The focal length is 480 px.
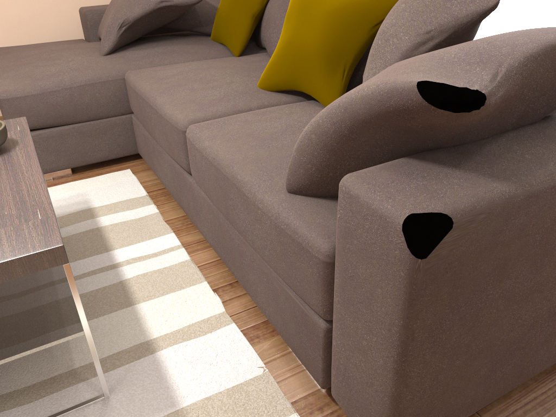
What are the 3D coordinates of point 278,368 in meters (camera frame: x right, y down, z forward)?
(0.00, 0.51, 1.53)

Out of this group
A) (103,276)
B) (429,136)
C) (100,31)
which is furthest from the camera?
(100,31)

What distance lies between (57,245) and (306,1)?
1420 mm

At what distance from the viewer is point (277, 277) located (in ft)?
4.79

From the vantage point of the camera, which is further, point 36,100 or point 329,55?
point 36,100

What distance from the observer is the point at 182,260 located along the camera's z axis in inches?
80.1

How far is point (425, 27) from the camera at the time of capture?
1.41 m

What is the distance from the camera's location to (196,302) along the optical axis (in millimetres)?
1811

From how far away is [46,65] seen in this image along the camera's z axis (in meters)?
2.73

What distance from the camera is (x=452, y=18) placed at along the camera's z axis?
134 centimetres

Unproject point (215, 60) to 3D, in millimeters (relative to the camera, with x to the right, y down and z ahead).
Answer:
(-363, -857, 2788)

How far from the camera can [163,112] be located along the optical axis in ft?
6.92

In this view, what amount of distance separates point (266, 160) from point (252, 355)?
0.64m

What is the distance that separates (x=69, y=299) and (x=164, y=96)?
110 centimetres

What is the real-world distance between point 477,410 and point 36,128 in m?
2.46

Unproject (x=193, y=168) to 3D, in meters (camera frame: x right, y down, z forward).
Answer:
(-0.34, -0.16, 1.92)

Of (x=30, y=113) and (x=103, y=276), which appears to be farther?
(x=30, y=113)

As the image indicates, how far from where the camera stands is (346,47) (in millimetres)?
1884

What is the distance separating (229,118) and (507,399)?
136 cm

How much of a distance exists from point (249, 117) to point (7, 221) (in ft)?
3.18

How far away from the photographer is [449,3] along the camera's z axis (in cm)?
135

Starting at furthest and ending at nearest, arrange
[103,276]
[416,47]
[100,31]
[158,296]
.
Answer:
[100,31]
[103,276]
[158,296]
[416,47]

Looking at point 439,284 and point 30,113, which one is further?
point 30,113
